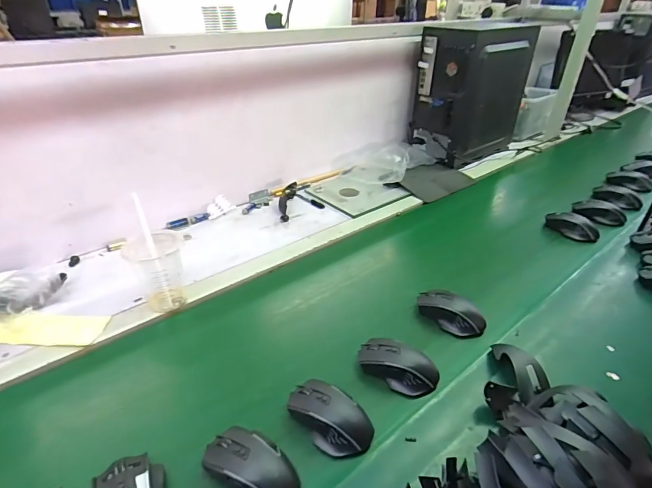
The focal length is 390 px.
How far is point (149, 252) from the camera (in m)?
0.638
